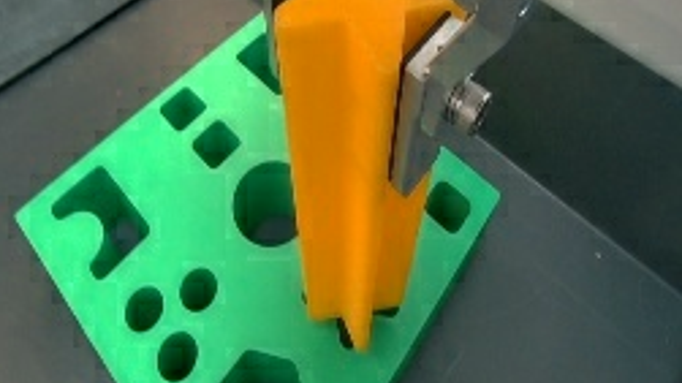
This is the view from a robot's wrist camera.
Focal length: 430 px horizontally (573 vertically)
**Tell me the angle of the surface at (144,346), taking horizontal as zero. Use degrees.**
1 degree

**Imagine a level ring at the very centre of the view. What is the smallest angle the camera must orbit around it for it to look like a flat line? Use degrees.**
53 degrees

